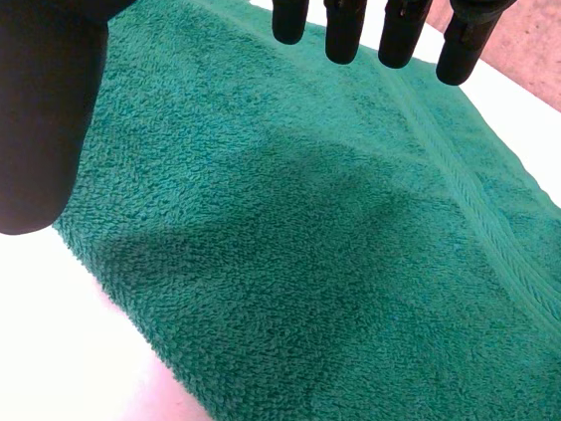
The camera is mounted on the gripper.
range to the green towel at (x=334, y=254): 18.5 centimeters
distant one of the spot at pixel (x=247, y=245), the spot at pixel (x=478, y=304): the spot at pixel (x=478, y=304)
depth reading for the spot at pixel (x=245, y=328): 14.3 centimeters
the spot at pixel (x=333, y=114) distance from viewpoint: 25.9 centimeters
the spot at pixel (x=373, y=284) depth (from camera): 18.3 centimeters
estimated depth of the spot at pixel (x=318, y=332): 15.6 centimeters
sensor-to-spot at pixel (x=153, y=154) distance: 17.5 centimeters
